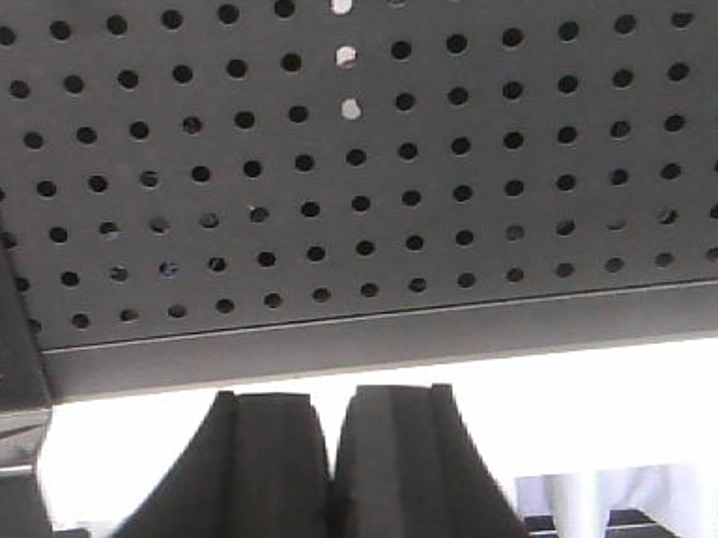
Q: Estimate depth: point <522, 185>. Tell me briefly.
A: The camera is 28.9 centimeters from point <522, 185>.
Q: For the log: distance between point <601, 137> and point <498, 447>? Tell me briefly.
A: roughly 10.5 centimeters
Q: In this picture, how far from the camera is point <178, 25>? Tell me briefly.
A: Roughly 25.9 centimeters from the viewpoint.
Q: What's the depth of point <290, 223> in this frame? Tell me briefly.
A: Estimated at 28.9 centimeters.
Q: Using depth, how far is point <625, 337> from point <459, 402>? Tell me briefly.
A: ~6.1 centimeters
Q: How far does point <625, 337> lie from the point of view of this shot? Tell me briefly.
A: The depth is 31.7 centimeters.
Q: So how far away from us is point <459, 402> in this picture? Tell me briefly.
A: Estimated at 31.0 centimeters.
Q: What is the distance between the camera and point <498, 447>? Tell me briefly.
A: Depth: 30.5 centimeters.
